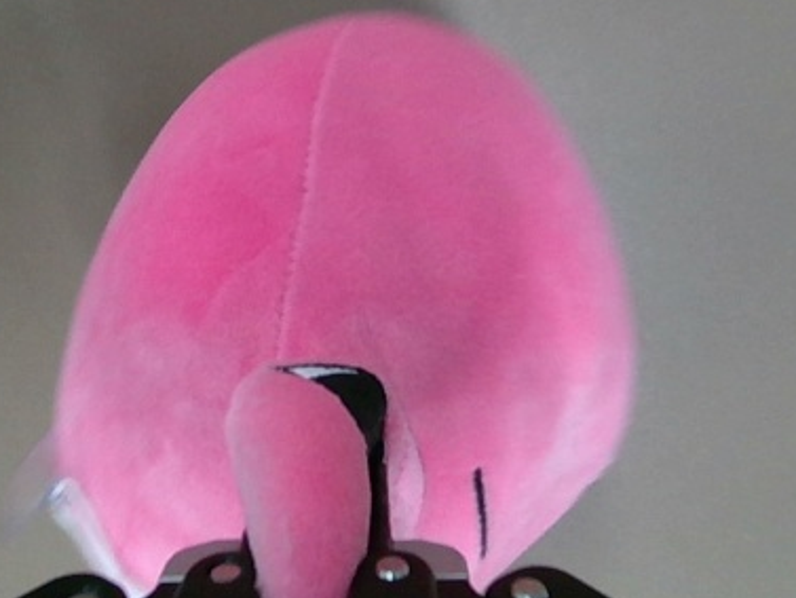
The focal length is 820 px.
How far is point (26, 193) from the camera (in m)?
0.321
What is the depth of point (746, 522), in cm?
32.8
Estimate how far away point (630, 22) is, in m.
0.305
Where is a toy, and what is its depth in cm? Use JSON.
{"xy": [368, 199], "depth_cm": 19.0}
